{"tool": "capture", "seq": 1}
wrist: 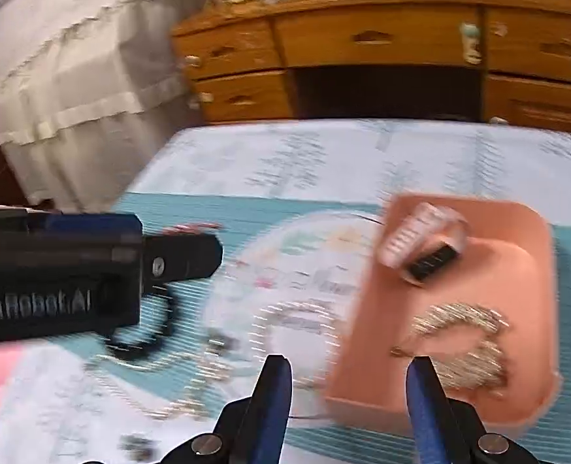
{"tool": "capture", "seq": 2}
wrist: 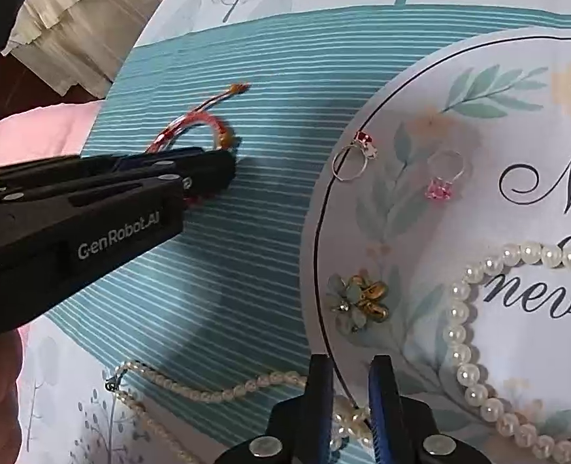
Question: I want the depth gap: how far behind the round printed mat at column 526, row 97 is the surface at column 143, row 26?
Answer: 102 cm.

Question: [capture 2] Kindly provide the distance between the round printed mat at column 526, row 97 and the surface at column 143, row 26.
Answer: 133 cm.

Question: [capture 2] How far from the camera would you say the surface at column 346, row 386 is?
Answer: 14 cm.

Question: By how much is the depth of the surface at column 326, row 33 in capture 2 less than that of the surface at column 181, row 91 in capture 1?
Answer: 104 cm.

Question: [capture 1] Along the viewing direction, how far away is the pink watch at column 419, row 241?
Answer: 27 cm.

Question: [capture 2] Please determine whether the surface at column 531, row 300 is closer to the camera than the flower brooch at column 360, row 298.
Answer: Yes.

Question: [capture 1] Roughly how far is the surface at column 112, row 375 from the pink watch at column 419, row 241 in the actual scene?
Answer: 28 cm.

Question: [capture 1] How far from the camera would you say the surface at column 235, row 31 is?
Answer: 96 cm.

